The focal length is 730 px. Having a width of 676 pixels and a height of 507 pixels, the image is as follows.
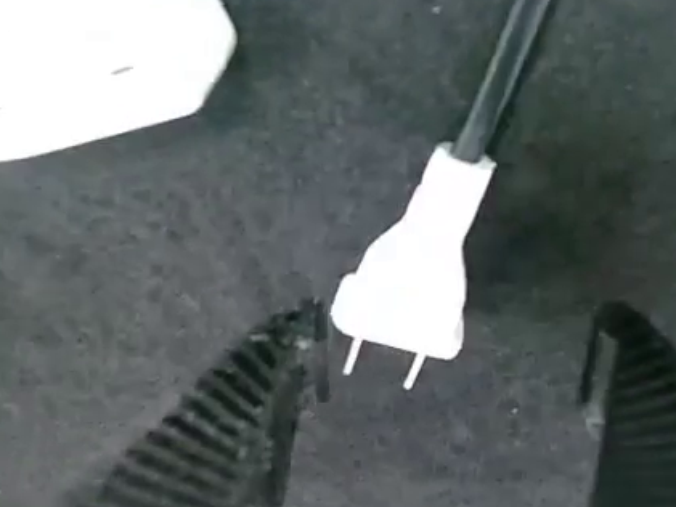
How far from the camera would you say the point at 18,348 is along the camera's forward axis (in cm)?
17.3

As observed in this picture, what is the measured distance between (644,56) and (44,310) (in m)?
0.129

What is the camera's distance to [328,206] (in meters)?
0.130

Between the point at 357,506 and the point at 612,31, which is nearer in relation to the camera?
the point at 612,31

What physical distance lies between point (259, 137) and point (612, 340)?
0.066 meters

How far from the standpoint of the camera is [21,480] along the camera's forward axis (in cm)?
21.5

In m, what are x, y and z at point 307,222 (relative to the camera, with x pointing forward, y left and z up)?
(0.133, 0.006, 0.006)

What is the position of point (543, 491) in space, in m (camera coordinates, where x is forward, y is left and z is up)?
(0.181, -0.051, -0.059)

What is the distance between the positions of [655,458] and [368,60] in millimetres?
68

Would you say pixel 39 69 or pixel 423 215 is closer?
pixel 39 69

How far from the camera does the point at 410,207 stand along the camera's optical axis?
0.127 m

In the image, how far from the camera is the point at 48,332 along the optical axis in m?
0.167

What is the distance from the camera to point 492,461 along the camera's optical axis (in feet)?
0.574

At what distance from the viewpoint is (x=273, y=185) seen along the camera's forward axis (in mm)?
129

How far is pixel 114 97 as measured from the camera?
0.342 ft

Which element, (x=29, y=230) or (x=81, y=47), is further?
(x=29, y=230)

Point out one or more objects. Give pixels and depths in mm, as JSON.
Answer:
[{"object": "white outlet socket", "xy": [48, 12], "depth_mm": 97}, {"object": "white two-prong plug", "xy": [408, 289], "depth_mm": 126}]

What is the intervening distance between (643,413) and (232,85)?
0.256ft
